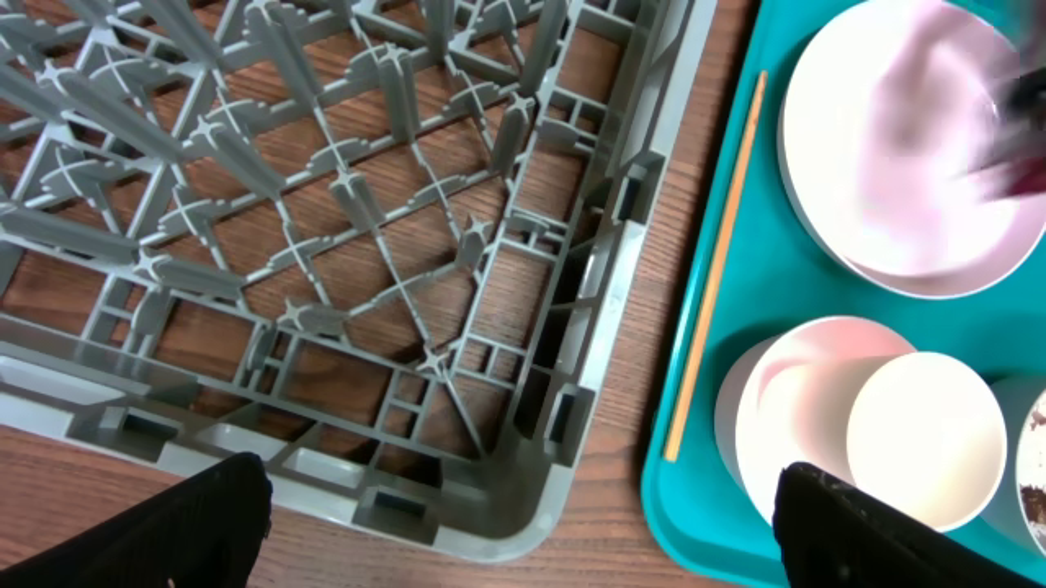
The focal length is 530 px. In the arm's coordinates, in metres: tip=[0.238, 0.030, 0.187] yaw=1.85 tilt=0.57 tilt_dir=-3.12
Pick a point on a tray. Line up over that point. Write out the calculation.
Tray: at (790, 286)
Spot straight below the gripper: (466, 392)
Error right in the image ≈ 0.192 m
Error up in the image ≈ 0.061 m
Image right, in the arm's axes = (cos(yaw), sin(yaw)) = (cos(1.85), sin(1.85)) = (-0.276, 0.961)
Image up, in the arm's axes = (-sin(yaw), cos(yaw)) = (-0.961, -0.276)
Move = error right × image right + error up × image up = 0.192 × (-0.276, 0.961) + 0.061 × (-0.961, -0.276) = (-0.112, 0.168) m
Target = tip + move = (0.238, 0.030) + (-0.112, 0.168) = (0.126, 0.198) m
Distance to move = √((-0.112)² + 0.168²) = 0.202 m
Lined up before the move (within 0.02 m)? 0.202 ≥ 0.02, so no
